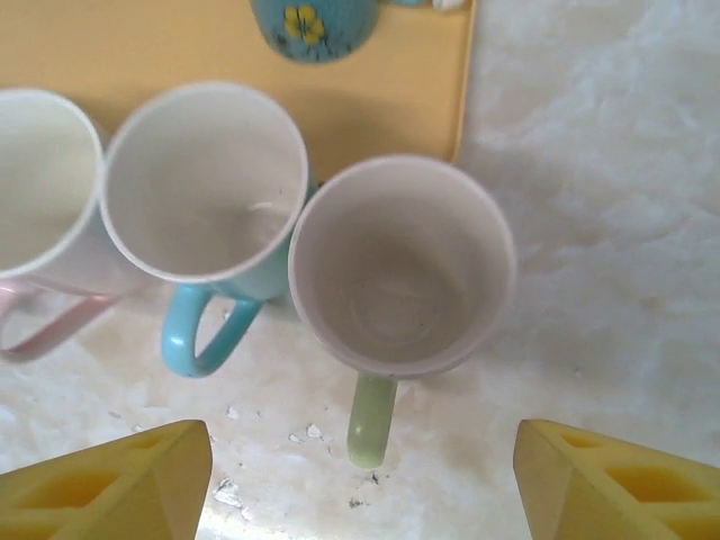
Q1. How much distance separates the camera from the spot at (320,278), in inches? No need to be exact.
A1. 8

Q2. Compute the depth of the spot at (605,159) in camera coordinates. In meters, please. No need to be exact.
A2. 0.27

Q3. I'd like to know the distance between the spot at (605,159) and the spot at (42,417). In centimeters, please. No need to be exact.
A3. 37

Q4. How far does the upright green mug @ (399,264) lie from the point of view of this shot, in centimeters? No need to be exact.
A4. 26

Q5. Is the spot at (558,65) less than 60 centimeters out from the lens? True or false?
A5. true

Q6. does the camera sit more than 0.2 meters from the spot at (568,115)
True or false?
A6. true

